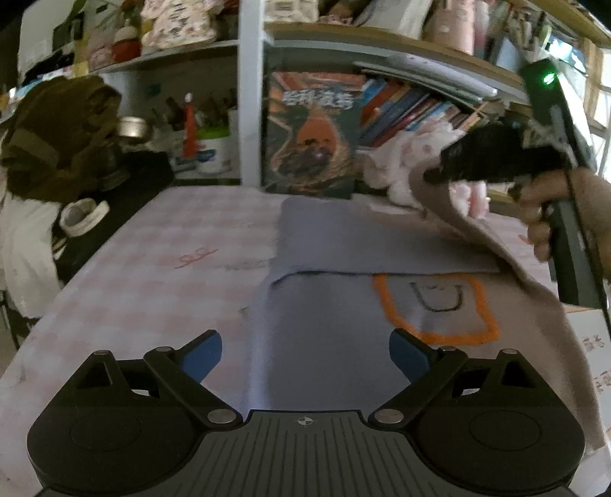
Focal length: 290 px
Give me the direct distance from the pink checked table at <160, 267> to the sleeve at <496, 252>.
45.9 centimeters
Give me the direct distance from point <414, 104> to the large upright book at <313, 130>.
25.0 centimeters
Give me the direct distance from point <155, 354> to point <418, 324>.
24.2 centimeters
Give me the direct distance from point <141, 327> to point <369, 280>.
25.0 centimeters
Give me the direct distance from point <155, 42> to point <333, 246>.
50.6 centimeters
Estimate the distance between the camera and the pink checked table at <160, 267>.
32.7 centimeters
How far does point <414, 104> lie from the point of view of this shot?
51.4 centimeters
